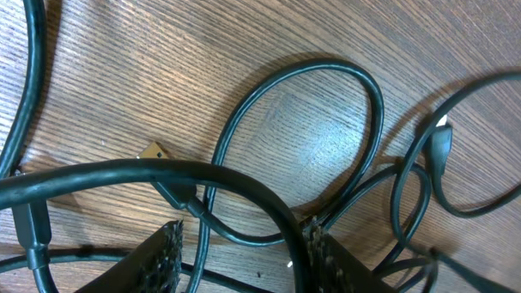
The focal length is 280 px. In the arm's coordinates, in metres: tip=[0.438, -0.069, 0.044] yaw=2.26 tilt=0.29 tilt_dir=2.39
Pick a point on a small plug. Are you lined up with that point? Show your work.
Small plug: pixel (438, 147)
Going straight down, the gripper lands at: (216, 164)
Error right in the picture ≈ 0.148 m
Error up in the picture ≈ -0.009 m (measured parallel to the ground, though from here the point appears above the landing spot)
Picture right, in the arm's axes = (cos(yaw), sin(yaw)) = (cos(2.26), sin(2.26)) = (-0.636, 0.772)
Picture up, in the arm's axes = (-sin(yaw), cos(yaw)) = (-0.772, -0.636)
Move = error right * picture right + error up * picture up = 0.148 * (-0.636, 0.772) + (-0.009) * (-0.772, -0.636) = (-0.087, 0.120) m
New position = tip + move = (0.438, -0.069) + (-0.087, 0.120) = (0.351, 0.051) m
Distance to move = sqrt((-0.087)^2 + 0.120^2) = 0.148 m
Lined up (within 0.02 m)? 0.148 >= 0.02, so no
